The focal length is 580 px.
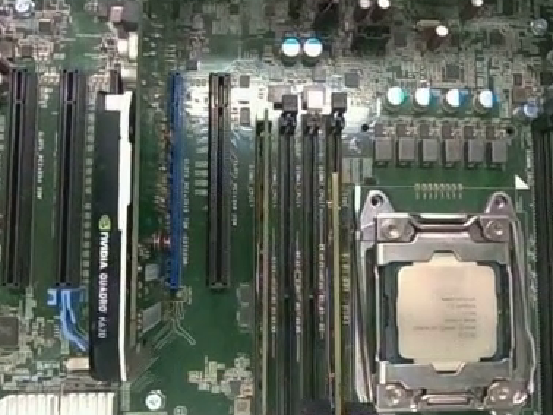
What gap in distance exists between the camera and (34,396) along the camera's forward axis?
0.230 metres

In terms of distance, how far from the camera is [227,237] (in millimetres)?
243

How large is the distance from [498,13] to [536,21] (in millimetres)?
17

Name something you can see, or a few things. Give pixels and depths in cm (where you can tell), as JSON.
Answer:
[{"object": "ram", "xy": [338, 314]}, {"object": "black card", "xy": [114, 233], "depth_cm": 17.6}, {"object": "CPU socket", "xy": [448, 307], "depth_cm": 24.0}]

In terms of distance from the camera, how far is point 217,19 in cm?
25.4

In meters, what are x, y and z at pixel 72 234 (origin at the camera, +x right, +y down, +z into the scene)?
(-0.083, 0.011, 0.238)

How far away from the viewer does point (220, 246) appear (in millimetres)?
243

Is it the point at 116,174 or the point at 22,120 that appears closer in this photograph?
the point at 116,174

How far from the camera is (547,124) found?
249mm

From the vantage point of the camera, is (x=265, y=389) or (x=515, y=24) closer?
(x=265, y=389)

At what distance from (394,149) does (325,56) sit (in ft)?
0.168

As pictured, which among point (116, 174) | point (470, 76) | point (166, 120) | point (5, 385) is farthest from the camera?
point (470, 76)

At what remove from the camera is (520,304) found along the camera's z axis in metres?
0.246

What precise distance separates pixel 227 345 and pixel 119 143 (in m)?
0.104

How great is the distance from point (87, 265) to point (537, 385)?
197mm

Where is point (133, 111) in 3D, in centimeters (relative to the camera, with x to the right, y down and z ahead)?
(-4.4, -3.0, 18.1)

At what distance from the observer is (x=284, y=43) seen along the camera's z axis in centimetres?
24.7

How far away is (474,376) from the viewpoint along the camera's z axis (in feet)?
0.785
